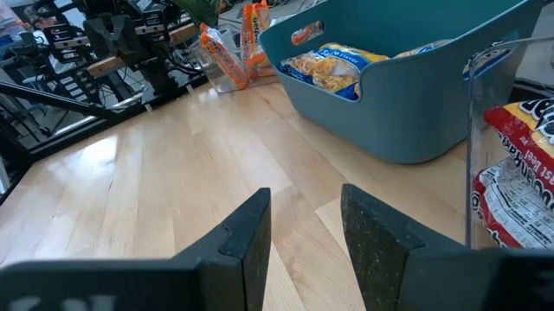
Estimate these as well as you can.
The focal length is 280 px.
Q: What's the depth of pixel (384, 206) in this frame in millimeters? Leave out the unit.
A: 83
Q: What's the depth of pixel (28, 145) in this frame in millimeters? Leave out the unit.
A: 582
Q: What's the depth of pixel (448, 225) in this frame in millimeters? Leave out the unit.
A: 213
